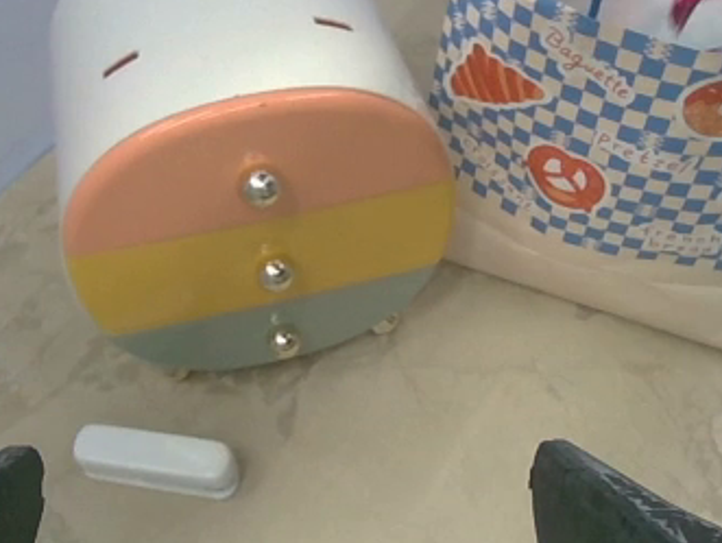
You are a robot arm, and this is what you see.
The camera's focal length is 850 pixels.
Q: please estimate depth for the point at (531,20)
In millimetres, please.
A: 442
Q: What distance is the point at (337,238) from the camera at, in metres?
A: 0.500
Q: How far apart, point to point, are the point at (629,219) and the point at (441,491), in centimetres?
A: 21.2
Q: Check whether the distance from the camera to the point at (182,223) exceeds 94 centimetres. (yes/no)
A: No.
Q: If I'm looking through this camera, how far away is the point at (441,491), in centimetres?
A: 56.1
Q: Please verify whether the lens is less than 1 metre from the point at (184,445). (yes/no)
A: Yes.
